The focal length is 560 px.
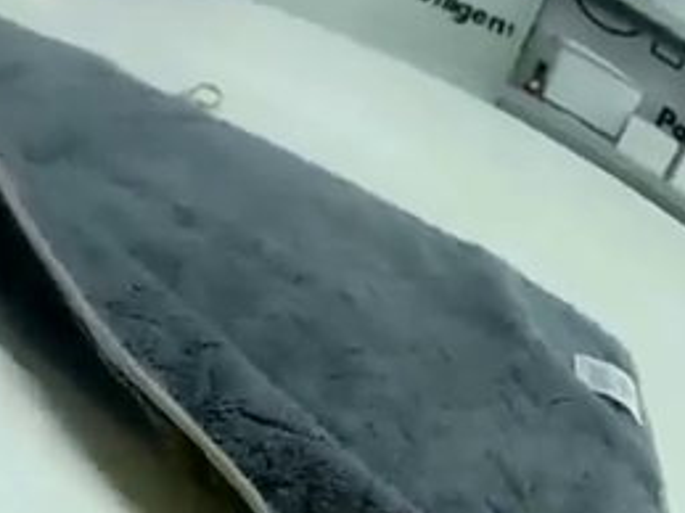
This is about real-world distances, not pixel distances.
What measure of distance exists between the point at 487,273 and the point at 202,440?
0.746 ft

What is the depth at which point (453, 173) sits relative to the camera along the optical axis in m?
0.50

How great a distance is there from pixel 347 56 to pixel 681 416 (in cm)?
72.3

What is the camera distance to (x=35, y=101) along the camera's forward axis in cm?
29.6

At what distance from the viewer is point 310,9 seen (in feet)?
8.68

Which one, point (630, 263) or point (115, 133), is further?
point (630, 263)

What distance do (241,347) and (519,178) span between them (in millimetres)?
488

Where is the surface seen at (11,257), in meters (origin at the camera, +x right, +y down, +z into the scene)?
(-0.124, -0.001, 0.186)

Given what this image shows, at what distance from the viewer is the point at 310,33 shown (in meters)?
0.94

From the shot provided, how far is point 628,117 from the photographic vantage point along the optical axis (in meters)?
2.03

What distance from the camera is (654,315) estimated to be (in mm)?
428

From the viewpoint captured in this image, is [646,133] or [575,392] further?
[646,133]

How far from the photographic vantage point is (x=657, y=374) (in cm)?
33.6

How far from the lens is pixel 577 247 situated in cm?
48.3

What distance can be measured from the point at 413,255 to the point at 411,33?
253.9cm

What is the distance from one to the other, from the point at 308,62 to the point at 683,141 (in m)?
2.34

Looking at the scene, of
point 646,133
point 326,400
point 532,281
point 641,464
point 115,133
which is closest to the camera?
point 326,400

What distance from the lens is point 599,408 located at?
9.79 inches

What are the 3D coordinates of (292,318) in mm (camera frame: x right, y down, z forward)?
(-19, 24, 213)

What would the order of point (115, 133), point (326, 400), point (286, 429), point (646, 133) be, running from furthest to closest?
point (646, 133), point (115, 133), point (326, 400), point (286, 429)

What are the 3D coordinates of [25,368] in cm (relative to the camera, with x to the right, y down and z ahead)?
(-9.8, 3.5, 15.2)

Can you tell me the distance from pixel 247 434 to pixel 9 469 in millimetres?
67

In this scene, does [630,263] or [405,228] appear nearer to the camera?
[405,228]
